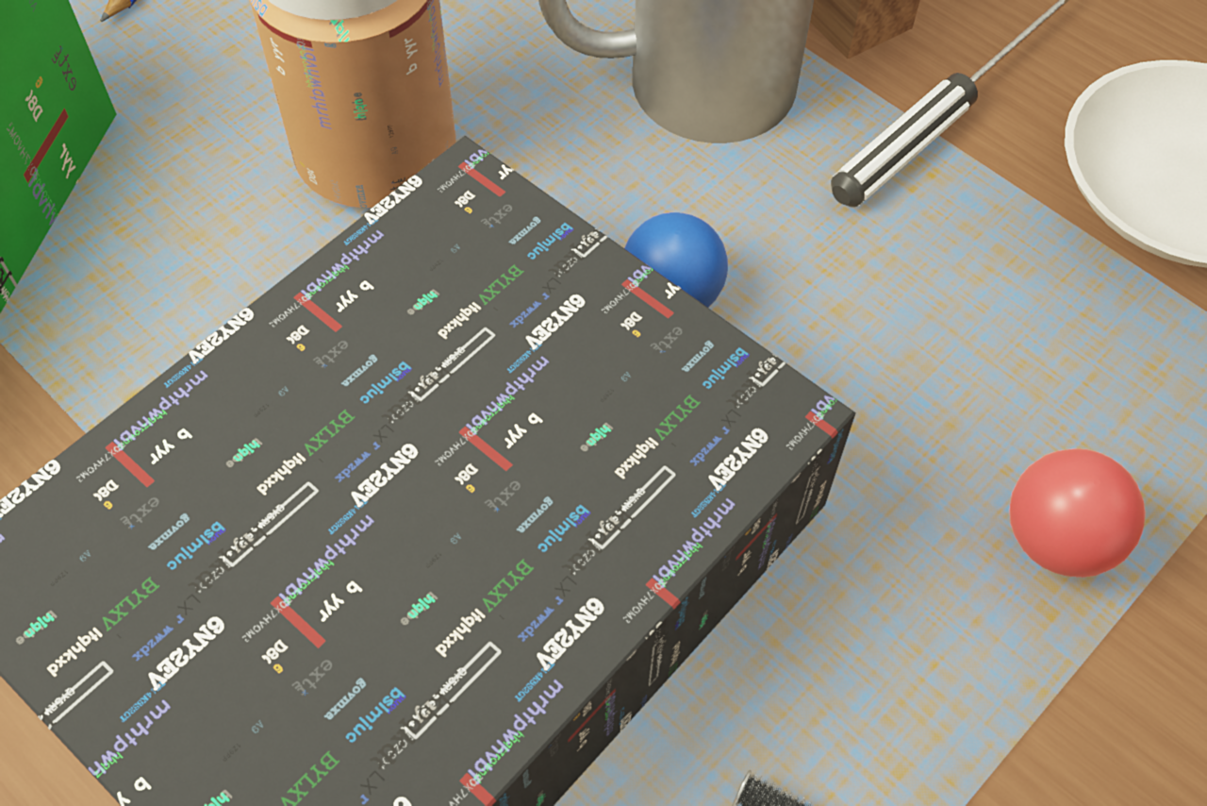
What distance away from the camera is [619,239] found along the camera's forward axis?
19.64 inches

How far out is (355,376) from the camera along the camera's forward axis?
0.395 metres

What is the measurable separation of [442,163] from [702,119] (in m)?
0.122

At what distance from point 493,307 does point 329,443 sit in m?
0.065

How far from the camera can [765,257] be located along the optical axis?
1.625 feet

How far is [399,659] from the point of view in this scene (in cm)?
35.0

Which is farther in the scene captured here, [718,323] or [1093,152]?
[1093,152]

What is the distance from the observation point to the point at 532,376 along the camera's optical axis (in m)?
0.396

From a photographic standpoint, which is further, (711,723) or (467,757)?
(711,723)

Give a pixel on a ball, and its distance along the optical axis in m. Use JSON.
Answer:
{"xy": [1077, 512], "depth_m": 0.401}

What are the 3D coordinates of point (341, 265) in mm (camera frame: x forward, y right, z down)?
(416, -81, -42)

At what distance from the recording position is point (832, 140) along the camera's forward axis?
0.526m

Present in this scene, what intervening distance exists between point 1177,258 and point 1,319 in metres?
0.414

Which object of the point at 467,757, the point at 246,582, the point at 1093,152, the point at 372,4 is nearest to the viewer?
the point at 467,757

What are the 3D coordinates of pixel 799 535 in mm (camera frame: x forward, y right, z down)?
(436, 63, 43)

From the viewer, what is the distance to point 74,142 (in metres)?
0.501

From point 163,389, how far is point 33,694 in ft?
0.306

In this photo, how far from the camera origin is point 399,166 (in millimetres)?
483
